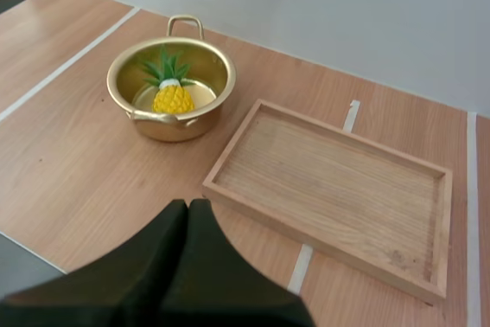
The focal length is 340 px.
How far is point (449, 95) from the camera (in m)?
0.504
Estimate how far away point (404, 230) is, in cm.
37.0
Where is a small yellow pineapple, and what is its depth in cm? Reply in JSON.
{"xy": [172, 95], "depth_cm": 43.8}
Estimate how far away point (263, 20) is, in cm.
56.3
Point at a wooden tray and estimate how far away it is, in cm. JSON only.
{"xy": [334, 192], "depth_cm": 39.9}
